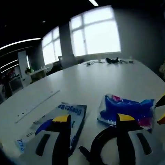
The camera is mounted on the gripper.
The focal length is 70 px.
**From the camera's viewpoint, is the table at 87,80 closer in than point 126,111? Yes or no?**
No.

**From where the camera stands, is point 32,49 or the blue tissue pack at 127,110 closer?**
The blue tissue pack at 127,110.

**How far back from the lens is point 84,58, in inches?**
~100.3 inches.

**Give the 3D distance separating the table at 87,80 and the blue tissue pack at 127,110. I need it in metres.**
~0.317 metres.

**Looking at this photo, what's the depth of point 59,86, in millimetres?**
~444 millimetres.

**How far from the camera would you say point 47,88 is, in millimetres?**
~457 millimetres.

